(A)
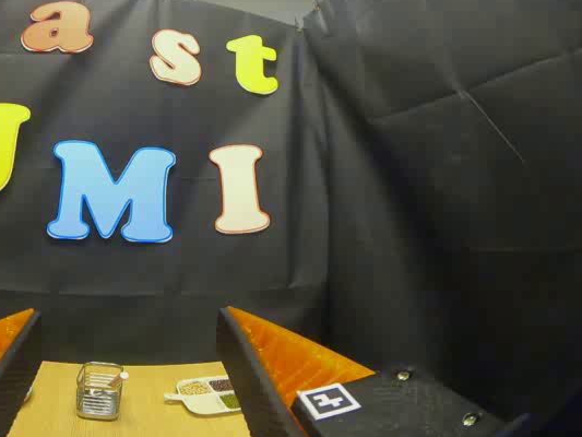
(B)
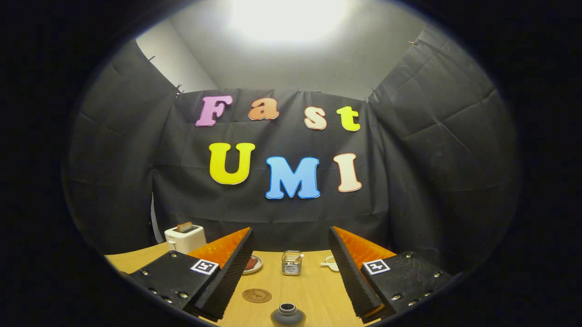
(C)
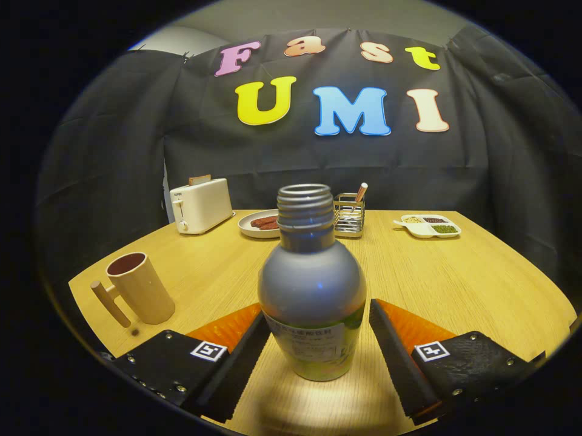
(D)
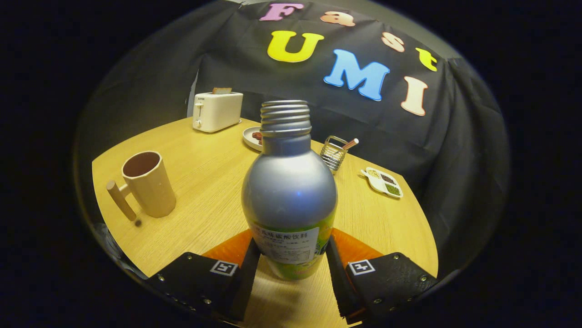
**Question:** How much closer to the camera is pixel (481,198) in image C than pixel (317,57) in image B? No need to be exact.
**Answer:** 104 cm

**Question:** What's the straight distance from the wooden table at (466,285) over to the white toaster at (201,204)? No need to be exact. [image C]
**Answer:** 68 cm

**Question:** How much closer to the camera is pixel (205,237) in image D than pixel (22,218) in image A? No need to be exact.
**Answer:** 50 cm

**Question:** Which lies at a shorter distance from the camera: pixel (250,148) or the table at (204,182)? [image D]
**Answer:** The table at (204,182)

